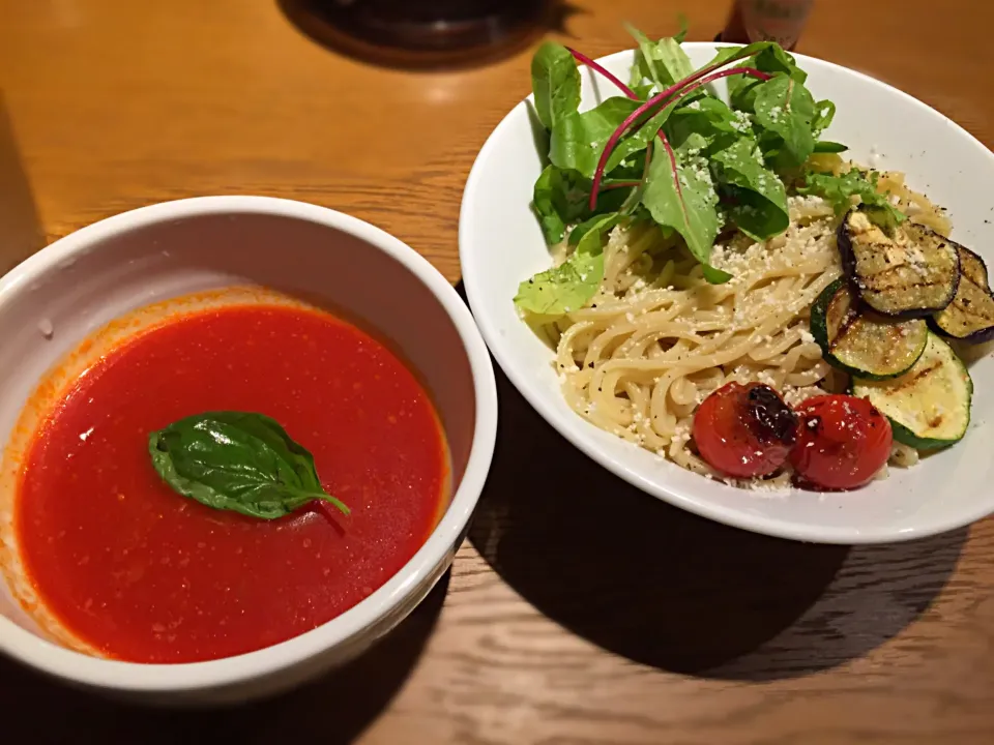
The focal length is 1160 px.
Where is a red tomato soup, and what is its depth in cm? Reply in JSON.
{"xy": [207, 553], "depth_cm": 28.9}
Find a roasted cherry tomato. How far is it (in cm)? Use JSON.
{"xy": [744, 429], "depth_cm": 32.1}
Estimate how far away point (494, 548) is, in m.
0.340
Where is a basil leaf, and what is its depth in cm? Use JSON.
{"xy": [237, 464], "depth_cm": 29.3}
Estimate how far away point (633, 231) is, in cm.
38.2
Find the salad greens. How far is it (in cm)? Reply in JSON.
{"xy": [676, 157], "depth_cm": 37.9}
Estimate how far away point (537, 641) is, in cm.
32.5
